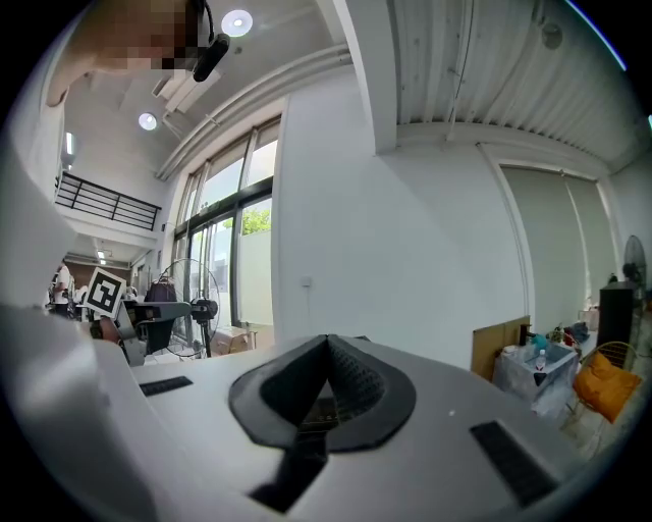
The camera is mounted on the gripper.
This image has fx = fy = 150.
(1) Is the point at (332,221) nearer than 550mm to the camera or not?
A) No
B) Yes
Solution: A) No
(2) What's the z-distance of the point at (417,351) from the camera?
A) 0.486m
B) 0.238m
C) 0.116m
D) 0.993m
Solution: D) 0.993m
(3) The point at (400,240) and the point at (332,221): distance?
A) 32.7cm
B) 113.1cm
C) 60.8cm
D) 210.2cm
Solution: C) 60.8cm
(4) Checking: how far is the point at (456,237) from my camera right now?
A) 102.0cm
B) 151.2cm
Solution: A) 102.0cm
